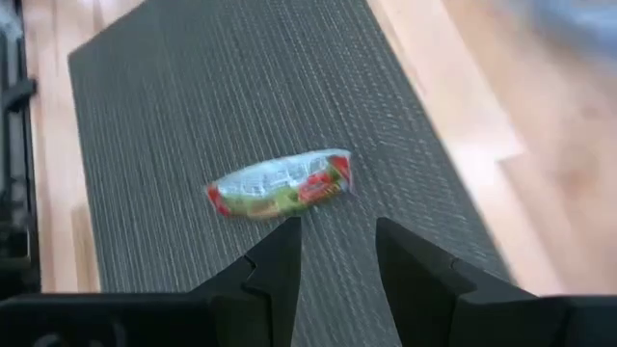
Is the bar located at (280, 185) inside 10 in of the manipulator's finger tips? Yep
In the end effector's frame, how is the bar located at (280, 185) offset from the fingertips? Left by 1.4 in / down by 1.6 in / forward by 5.4 in
